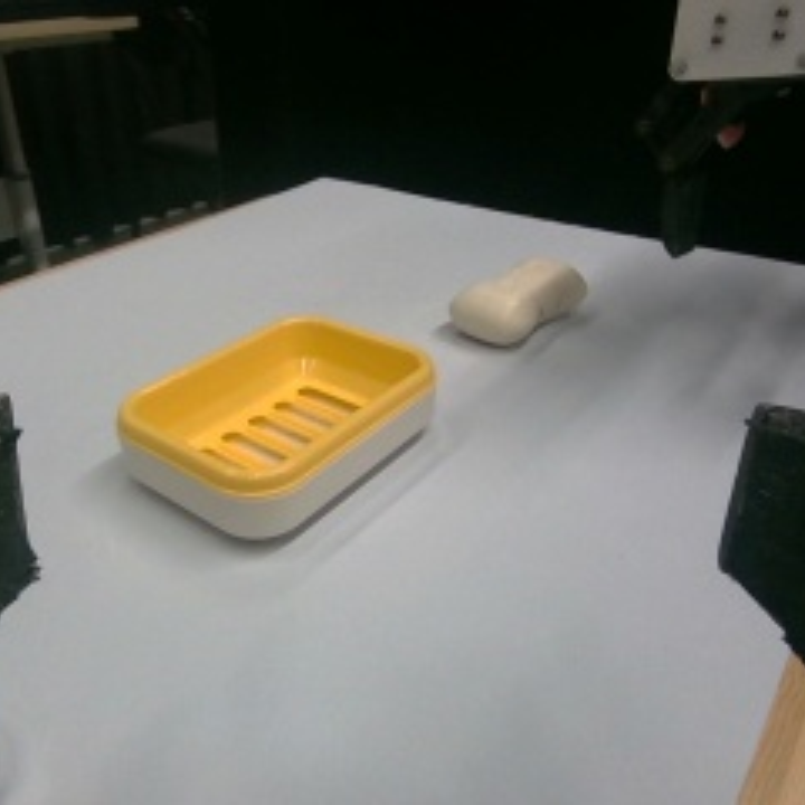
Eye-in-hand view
1. narrower than 10 inches, the yellow soap dish? Return a boolean.
true
